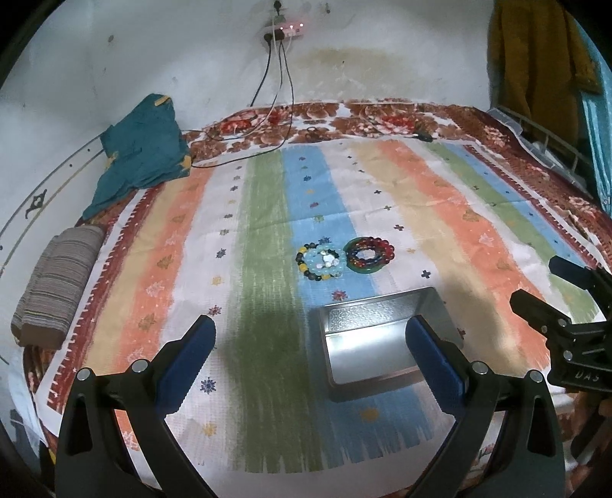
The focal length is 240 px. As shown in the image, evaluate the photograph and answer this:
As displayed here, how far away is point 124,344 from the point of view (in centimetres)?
27.4

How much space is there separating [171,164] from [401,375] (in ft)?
2.886

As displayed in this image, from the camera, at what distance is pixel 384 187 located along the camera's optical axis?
1.705ft

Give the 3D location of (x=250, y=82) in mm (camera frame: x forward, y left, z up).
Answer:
(806, 261, 741)

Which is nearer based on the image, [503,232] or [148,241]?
[503,232]

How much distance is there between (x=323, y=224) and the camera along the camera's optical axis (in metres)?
0.446

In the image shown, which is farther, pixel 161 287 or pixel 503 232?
pixel 503 232

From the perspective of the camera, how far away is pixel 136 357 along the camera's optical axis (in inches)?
10.15

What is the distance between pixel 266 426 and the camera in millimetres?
205

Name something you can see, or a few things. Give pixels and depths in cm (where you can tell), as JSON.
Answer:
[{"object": "striped roll", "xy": [57, 283]}, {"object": "power strip", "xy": [289, 27]}, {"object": "teal garment", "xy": [145, 153], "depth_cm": 65.2}, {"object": "striped cloth", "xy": [439, 214], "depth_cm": 44.0}]

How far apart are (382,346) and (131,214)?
2.363ft

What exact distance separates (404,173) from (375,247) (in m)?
0.303

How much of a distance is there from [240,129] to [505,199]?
992 mm

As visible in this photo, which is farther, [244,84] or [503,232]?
[244,84]

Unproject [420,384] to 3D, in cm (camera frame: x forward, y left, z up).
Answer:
(22.4, -13.0, -15.5)

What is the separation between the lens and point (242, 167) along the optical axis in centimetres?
65.2

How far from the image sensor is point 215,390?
23.5cm

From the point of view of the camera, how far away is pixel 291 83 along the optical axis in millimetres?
837
